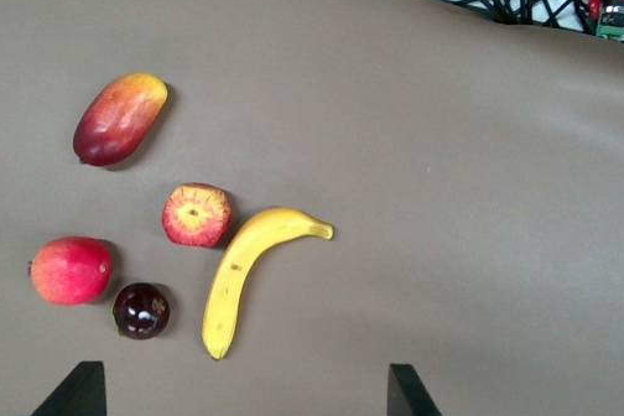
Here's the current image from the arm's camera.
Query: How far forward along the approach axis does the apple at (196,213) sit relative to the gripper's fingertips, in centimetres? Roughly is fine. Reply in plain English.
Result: Projected onto the approach axis, the distance from the fingertips to the apple at (196,213) comes to 33cm.
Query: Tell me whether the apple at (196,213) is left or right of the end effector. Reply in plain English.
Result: To bring the tool in line with the apple at (196,213), nudge it left.
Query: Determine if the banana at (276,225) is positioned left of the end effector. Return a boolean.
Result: false
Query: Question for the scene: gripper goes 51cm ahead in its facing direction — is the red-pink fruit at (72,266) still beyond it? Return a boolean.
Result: false
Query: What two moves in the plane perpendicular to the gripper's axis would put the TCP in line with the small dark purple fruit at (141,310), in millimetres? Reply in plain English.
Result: To line the gripper up with the small dark purple fruit at (141,310) in its own frame, it should move 131mm left and 74mm down.
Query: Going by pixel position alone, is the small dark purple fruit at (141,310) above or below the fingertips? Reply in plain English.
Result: In the image, the small dark purple fruit at (141,310) is above the fingertips.
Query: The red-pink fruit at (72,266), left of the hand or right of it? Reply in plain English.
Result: Relative to the end effector, the red-pink fruit at (72,266) falls on the left.
